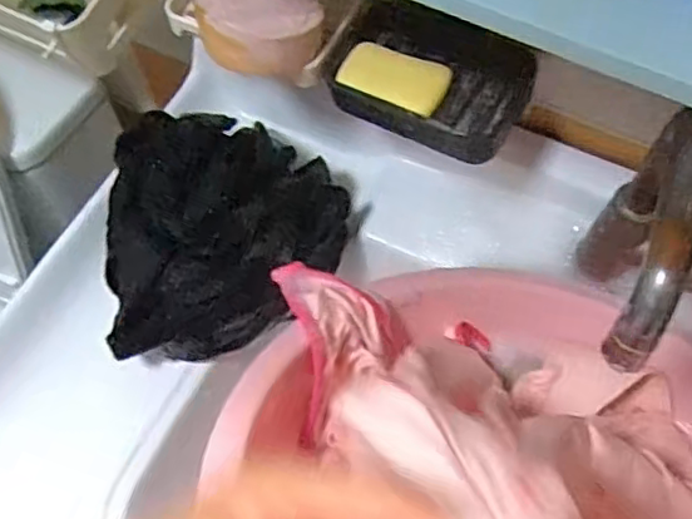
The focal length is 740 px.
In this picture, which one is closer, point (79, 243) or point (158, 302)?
point (158, 302)

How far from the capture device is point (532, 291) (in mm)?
592

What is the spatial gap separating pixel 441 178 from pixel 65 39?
32.7 centimetres

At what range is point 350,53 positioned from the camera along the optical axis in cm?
54.8

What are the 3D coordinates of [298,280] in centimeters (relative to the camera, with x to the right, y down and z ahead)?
(-3.2, 1.4, 51.6)

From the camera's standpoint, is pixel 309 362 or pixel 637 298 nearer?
pixel 637 298

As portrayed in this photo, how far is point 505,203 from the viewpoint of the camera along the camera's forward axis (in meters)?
0.608

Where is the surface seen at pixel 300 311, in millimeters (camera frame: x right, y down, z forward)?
(-31, 35, 502)

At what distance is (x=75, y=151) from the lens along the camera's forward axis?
87.7 centimetres

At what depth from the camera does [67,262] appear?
1.988ft

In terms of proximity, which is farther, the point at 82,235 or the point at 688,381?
the point at 82,235

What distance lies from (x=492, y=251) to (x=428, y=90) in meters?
0.158

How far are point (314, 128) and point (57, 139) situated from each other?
0.358 metres

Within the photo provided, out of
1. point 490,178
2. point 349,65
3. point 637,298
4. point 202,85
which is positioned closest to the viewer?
point 637,298

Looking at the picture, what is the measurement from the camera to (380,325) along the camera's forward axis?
52.9 cm

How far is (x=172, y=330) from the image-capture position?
1.838ft

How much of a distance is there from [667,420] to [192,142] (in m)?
0.421

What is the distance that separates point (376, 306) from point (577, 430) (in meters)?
0.163

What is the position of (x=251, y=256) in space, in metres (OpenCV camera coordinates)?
(-0.071, -0.002, 0.561)

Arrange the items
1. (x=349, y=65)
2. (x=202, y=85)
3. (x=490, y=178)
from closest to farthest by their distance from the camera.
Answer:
(x=349, y=65) < (x=490, y=178) < (x=202, y=85)

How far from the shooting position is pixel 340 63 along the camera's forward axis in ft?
1.796

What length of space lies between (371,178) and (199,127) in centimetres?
14.9

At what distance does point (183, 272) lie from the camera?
0.548 m
